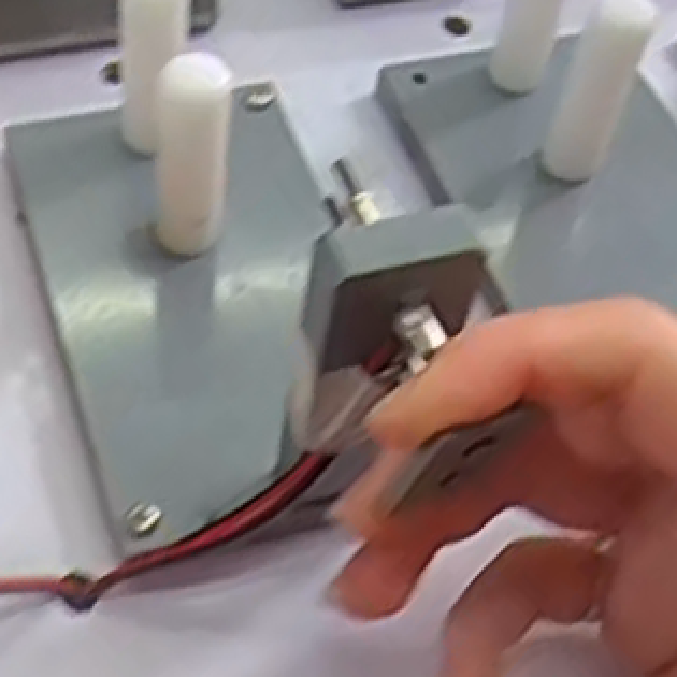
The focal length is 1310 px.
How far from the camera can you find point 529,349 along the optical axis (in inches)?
7.48

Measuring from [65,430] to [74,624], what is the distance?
0.043 metres

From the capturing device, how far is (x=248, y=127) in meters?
0.330

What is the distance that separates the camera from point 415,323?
0.210 meters

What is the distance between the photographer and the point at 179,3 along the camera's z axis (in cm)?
28.4

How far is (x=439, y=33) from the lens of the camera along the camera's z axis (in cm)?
36.8

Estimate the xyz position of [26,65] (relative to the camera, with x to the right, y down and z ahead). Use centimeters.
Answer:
(-8.1, -7.1, 33.4)

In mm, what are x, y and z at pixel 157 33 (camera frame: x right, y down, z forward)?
(-40, -68, 289)

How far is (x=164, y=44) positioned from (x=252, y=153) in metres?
0.047

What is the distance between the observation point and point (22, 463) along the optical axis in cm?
27.1

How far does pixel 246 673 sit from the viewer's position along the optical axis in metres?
0.253

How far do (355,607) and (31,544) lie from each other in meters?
0.073

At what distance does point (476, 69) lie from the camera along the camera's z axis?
0.346 metres

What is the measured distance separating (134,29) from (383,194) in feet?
0.257

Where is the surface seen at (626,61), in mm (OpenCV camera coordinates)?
(66, -64, 302)

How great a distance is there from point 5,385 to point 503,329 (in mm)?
132

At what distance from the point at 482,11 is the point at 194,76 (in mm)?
131

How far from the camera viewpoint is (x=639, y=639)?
24.3 centimetres
